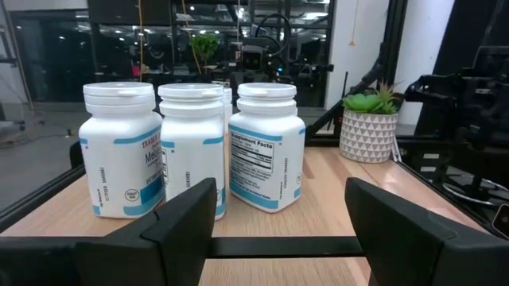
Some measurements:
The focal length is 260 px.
Cam-frame end effector up/down to face the round cap at pixel column 269, row 90:
Up.
in-hand camera vertical offset from the tool axis to the white bottle at pixel column 267, row 129:
Up by 0.010 m.
L/R offset from the gripper to the white bottle at pixel column 267, row 129:
Left by 0.004 m.
